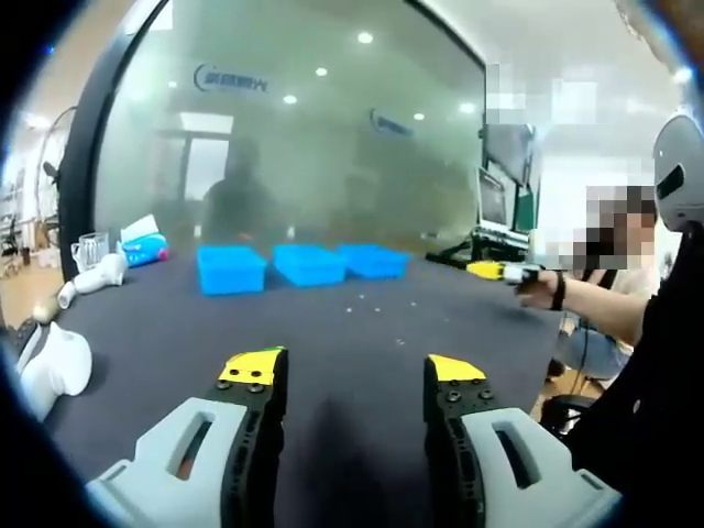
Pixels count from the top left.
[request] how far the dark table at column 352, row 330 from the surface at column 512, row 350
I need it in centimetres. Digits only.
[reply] 22.3
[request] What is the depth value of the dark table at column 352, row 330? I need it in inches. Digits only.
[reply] 11.6
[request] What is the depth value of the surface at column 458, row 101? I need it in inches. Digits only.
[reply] 41.9
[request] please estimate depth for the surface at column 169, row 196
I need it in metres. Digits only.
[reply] 0.466
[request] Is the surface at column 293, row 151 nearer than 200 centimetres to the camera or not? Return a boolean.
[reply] True
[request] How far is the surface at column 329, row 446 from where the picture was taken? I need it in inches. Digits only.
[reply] 4.7
